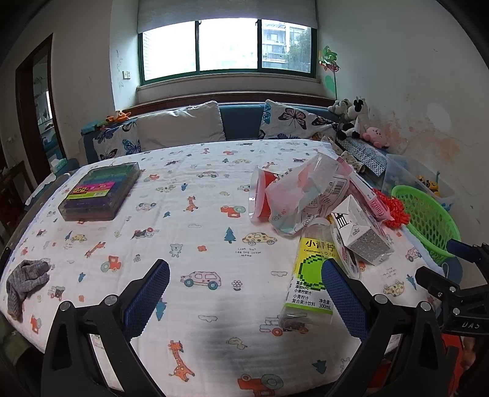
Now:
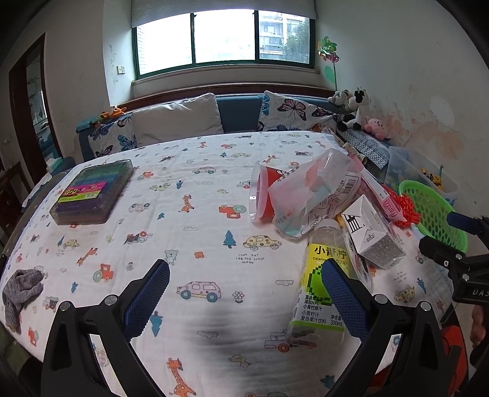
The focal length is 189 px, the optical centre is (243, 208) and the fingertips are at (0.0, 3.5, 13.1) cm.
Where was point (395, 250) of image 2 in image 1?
[381, 245]
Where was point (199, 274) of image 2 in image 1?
[201, 265]
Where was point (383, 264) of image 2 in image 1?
[371, 260]
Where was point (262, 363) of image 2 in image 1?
[257, 346]
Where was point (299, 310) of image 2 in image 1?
[290, 293]
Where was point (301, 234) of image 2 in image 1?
[295, 231]
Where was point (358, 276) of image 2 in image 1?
[346, 266]
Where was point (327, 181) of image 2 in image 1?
[317, 183]
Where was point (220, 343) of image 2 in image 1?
[218, 326]
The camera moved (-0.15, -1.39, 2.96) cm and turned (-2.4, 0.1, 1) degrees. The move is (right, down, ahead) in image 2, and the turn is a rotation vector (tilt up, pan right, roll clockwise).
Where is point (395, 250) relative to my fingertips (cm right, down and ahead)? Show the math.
Match in image 1: (381, 245)
Lens distortion: too large to triangulate
Depth by eye: about 17.2 cm
Right of the camera: about 18.6 cm
Down from the camera: about 5.2 cm
Offset = (right, down, depth) - fingertips = (18.6, 5.2, 17.2) - (0.0, 3.5, 13.1) = (18.6, 1.7, 4.1) cm
Between the fingers? no
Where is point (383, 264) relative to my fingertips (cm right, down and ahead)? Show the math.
Match in image 1: (371, 260)
Lens distortion: too large to triangulate
Depth by eye: about 19.5 cm
Right of the camera: about 18.9 cm
Down from the camera: about 7.7 cm
Offset = (right, down, depth) - fingertips = (18.9, 7.7, 19.5) - (0.0, 3.5, 13.1) = (18.9, 4.2, 6.4) cm
Between the fingers? no
